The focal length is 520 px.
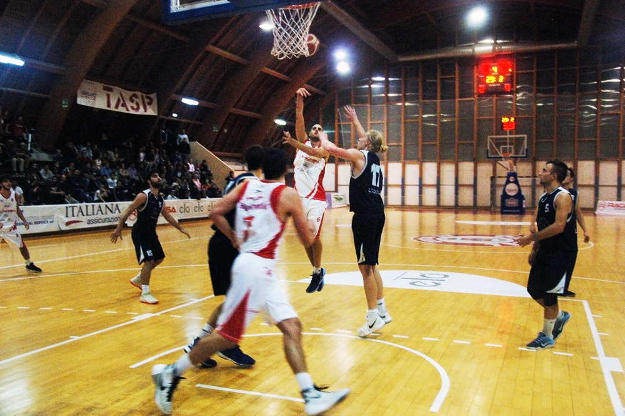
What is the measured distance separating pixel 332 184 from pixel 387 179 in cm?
362

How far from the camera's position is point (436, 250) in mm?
12211

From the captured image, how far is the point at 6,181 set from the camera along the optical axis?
31.2 feet

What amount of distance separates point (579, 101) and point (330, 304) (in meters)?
27.9

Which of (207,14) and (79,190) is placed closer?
(207,14)

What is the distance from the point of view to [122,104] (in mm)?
23578

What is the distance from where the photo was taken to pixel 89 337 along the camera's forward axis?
218 inches

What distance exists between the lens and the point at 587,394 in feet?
12.8

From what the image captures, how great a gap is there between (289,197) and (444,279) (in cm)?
578

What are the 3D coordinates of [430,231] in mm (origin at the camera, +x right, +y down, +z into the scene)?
(3851, 772, 16938)

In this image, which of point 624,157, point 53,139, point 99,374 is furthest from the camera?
point 624,157

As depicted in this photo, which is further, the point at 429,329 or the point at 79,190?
the point at 79,190

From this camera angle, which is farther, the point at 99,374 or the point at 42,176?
the point at 42,176

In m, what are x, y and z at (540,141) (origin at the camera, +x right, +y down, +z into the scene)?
(13.18, -3.83, 30.14)

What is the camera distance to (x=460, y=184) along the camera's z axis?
31734mm

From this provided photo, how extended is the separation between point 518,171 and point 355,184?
27697 mm

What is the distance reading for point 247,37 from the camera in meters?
26.0

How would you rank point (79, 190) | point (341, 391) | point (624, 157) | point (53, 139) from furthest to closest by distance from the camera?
point (624, 157)
point (53, 139)
point (79, 190)
point (341, 391)

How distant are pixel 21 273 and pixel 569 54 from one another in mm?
29748

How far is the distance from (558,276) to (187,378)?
3465 mm

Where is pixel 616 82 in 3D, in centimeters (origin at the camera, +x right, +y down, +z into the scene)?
(1669, -686, 2859)

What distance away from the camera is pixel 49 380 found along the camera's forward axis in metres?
4.29

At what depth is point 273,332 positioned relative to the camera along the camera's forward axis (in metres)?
5.64
